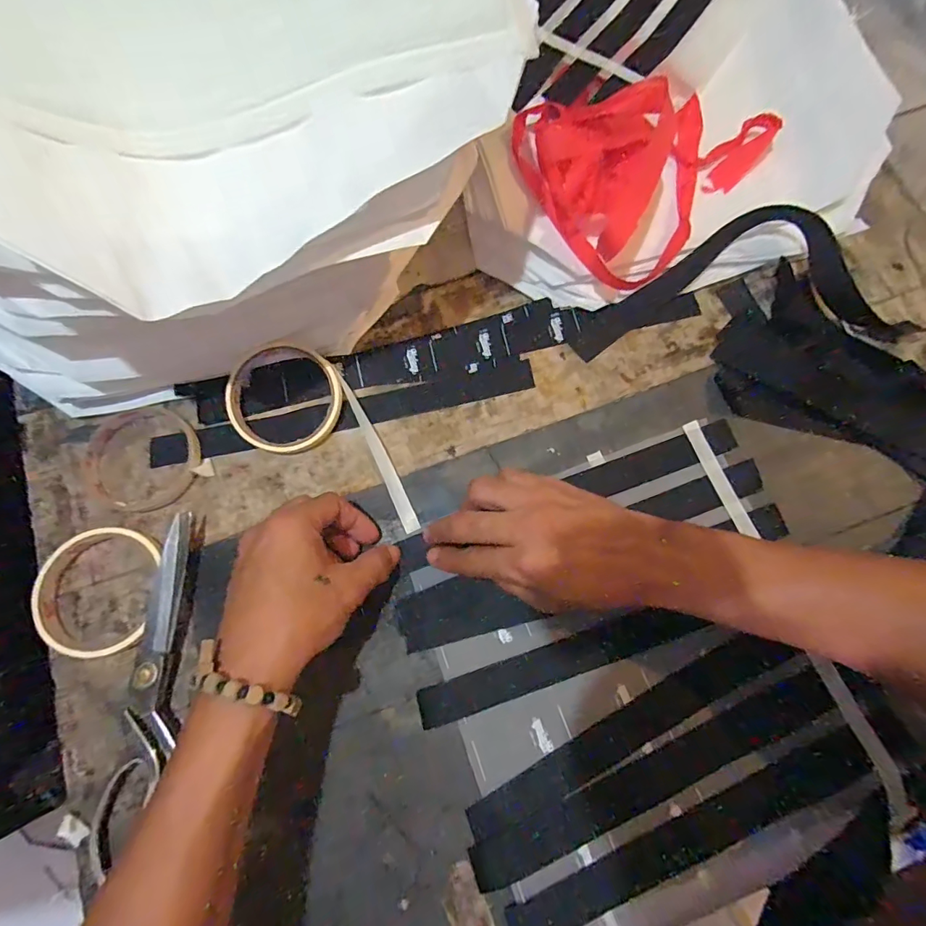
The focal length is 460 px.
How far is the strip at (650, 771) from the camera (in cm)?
29.9
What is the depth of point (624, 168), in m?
0.334
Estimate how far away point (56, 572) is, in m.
0.324
